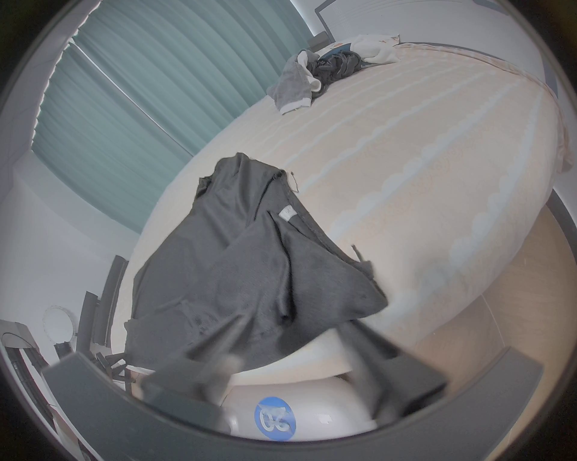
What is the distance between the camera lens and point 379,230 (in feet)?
0.355

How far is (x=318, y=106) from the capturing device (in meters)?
0.305

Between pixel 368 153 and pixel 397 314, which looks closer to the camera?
pixel 397 314

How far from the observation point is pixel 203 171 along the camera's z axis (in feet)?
1.750

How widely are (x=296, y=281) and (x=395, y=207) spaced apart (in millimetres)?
102

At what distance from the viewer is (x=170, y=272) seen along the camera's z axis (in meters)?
0.255

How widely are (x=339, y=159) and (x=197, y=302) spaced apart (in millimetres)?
259

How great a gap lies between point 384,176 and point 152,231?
89.8 centimetres

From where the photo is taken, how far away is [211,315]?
15.9cm

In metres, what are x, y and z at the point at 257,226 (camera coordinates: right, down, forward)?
(-0.035, -0.005, 0.179)

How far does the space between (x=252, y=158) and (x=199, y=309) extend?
301 mm

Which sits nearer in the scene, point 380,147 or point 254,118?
point 380,147

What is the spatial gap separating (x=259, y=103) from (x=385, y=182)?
112.8cm

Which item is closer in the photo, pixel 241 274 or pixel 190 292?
pixel 241 274

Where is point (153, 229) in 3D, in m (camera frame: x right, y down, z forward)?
(-0.668, -0.006, 0.626)

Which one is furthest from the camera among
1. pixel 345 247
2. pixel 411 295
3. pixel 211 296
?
pixel 211 296

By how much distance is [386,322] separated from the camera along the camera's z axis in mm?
76

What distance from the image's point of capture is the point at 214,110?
3.836 feet

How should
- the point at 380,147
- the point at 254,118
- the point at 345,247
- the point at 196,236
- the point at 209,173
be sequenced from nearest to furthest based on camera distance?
the point at 345,247 < the point at 380,147 < the point at 196,236 < the point at 209,173 < the point at 254,118

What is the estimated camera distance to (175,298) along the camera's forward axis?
0.651ft

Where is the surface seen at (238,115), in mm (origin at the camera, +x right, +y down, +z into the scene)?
(-478, -1121, 1264)

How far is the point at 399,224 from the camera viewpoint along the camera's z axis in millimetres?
101

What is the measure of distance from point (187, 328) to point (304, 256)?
7.07 inches
